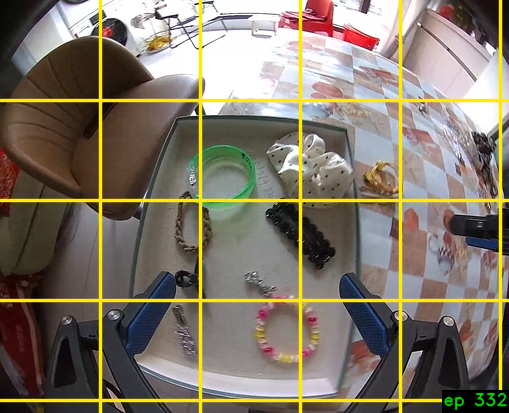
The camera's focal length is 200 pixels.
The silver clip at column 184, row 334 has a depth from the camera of 7 inches.
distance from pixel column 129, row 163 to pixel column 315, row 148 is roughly 16 inches
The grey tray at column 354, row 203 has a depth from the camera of 7 inches.
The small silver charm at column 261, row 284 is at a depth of 7 inches.
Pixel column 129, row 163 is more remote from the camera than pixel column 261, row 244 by 7 inches.
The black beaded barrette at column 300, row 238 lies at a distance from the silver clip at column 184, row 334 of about 6 inches.
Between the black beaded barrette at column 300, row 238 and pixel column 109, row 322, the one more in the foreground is pixel column 109, row 322.
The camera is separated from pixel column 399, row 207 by 8 inches.
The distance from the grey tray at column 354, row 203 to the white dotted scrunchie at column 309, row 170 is 2 inches.
